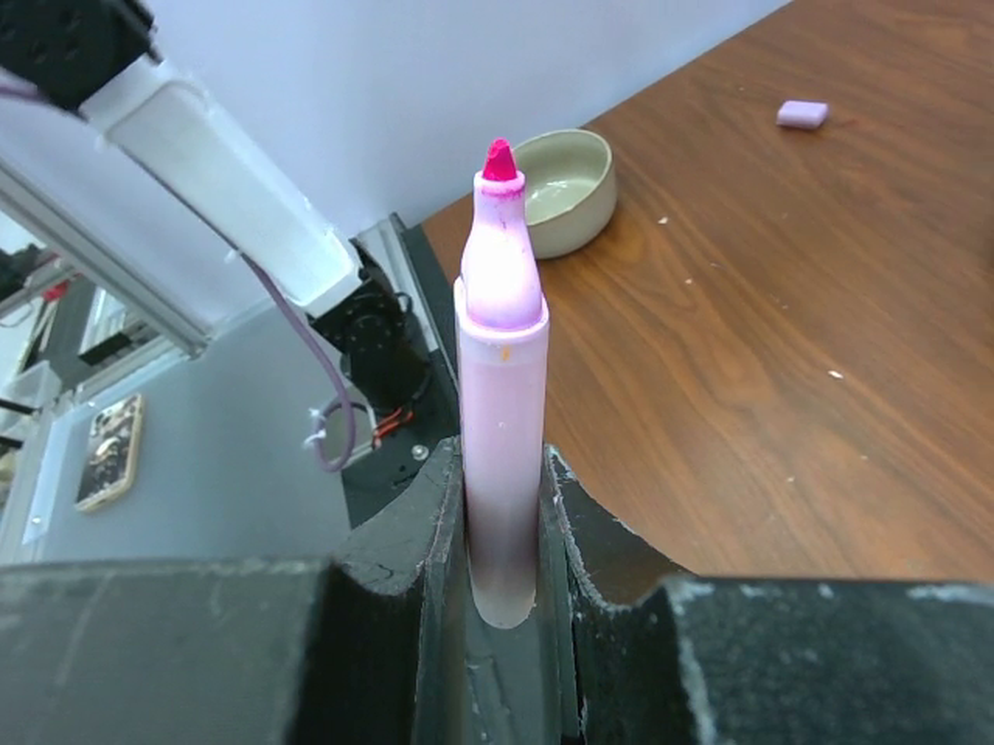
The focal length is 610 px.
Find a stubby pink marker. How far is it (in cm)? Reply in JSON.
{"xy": [502, 311], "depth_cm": 9.0}
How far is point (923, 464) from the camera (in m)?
0.38
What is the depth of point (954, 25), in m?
0.58
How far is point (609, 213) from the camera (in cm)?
59.6
